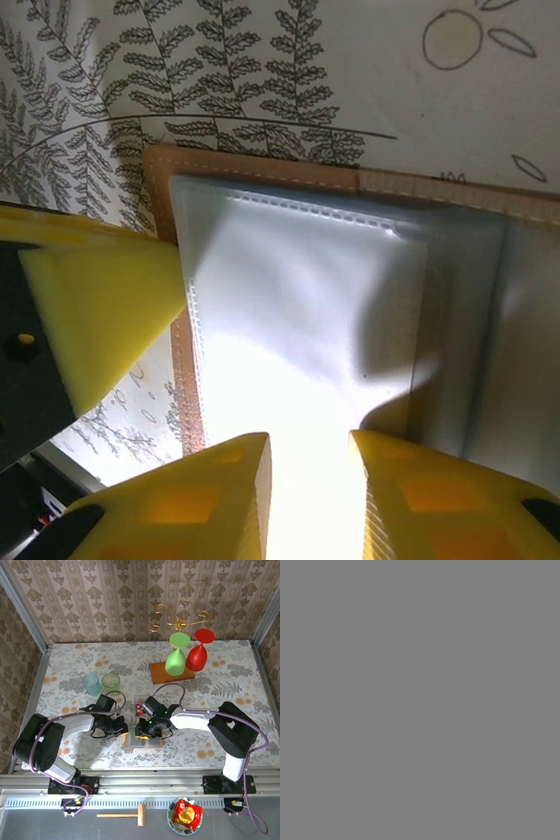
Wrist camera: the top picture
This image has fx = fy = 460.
In the gripper's forward direction, the gap from the tips to the small brown leather card holder at (280,175) measures 2 centimetres.
In the gripper's camera frame, the direction toward the small brown leather card holder at (280,175) is up.
